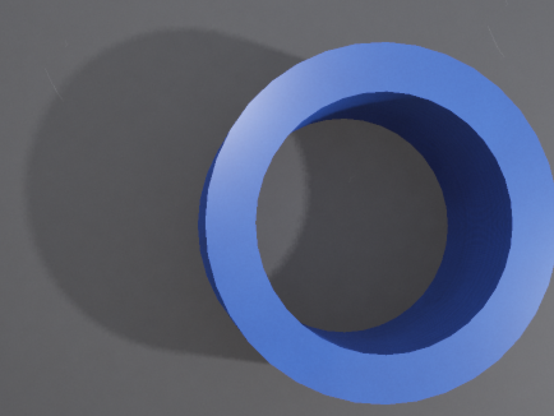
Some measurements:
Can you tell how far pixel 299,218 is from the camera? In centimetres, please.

25.0 cm.

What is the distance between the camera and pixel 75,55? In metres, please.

0.240 m.

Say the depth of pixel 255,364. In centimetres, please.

24.6 cm.

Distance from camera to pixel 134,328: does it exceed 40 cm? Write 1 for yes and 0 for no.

0

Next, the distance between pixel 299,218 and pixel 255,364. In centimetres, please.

5.3 cm.

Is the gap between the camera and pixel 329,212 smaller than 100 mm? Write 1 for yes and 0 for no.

0

